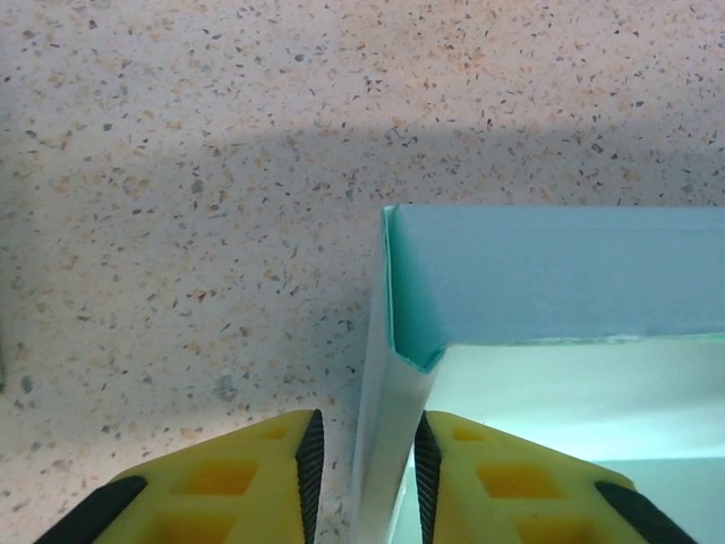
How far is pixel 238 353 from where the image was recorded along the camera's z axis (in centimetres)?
15.1

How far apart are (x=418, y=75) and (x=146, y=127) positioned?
103mm

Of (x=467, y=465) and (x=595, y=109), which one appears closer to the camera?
(x=467, y=465)

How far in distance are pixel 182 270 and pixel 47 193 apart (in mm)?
55

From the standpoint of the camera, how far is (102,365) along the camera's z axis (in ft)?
0.479

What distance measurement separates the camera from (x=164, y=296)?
15.1 centimetres

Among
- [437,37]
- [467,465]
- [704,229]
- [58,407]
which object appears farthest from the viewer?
[437,37]

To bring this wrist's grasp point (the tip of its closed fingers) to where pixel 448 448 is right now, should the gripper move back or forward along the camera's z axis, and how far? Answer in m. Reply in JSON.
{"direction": "back", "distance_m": 0.021}

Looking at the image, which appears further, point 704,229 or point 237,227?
point 237,227

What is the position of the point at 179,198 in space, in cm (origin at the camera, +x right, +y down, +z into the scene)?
(-6.5, -2.6, 15.6)

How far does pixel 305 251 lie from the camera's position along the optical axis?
0.157 meters

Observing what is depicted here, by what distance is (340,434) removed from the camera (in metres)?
0.150

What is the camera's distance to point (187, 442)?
14.5 cm

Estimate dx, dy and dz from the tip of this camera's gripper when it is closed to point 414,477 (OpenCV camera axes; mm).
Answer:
(16, 35, 54)

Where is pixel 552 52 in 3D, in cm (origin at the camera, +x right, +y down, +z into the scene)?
(7.7, -8.9, 17.8)

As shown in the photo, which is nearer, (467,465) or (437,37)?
(467,465)

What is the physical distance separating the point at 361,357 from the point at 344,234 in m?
0.044

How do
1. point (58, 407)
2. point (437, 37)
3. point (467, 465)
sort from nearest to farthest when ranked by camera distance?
point (467, 465), point (58, 407), point (437, 37)

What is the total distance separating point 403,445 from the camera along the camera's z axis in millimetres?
89

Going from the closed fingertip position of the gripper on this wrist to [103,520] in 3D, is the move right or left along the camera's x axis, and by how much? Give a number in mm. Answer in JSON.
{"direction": "left", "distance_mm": 33}

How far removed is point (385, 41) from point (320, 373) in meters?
0.129

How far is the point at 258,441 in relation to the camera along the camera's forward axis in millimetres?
75

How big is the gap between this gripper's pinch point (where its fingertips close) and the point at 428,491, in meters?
0.017

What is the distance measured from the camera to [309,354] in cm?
15.3

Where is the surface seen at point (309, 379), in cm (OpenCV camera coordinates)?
(-1.8, 3.7, 15.2)
